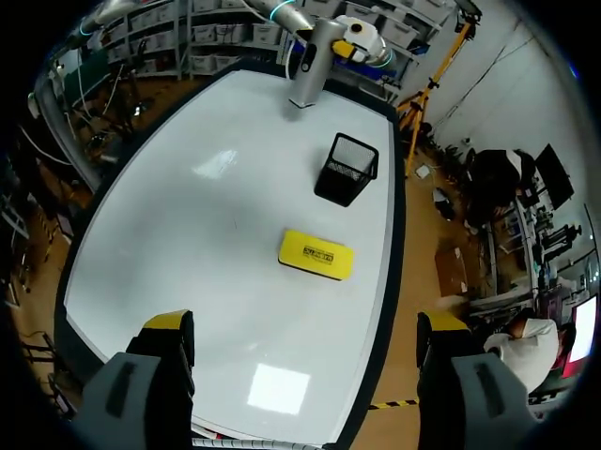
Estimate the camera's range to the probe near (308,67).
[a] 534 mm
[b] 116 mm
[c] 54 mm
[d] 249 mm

d

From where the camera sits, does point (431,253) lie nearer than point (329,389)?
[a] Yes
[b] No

b

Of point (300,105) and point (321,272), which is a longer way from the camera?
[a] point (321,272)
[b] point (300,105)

b

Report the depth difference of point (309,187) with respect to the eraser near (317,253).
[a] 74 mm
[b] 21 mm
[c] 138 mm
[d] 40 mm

a

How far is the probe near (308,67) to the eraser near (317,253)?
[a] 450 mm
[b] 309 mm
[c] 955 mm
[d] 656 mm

b

